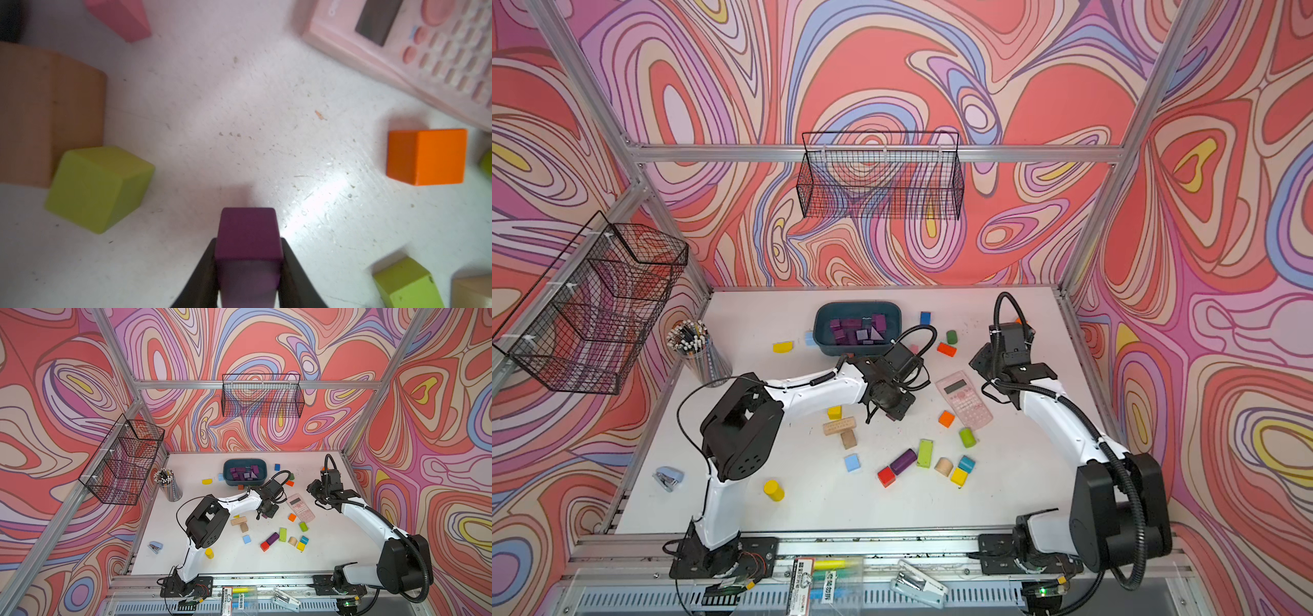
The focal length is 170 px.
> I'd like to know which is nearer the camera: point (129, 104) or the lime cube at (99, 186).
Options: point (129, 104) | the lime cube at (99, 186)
the lime cube at (99, 186)
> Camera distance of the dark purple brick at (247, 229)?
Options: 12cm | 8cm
8cm
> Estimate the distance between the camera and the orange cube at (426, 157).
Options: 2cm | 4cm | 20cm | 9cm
9cm
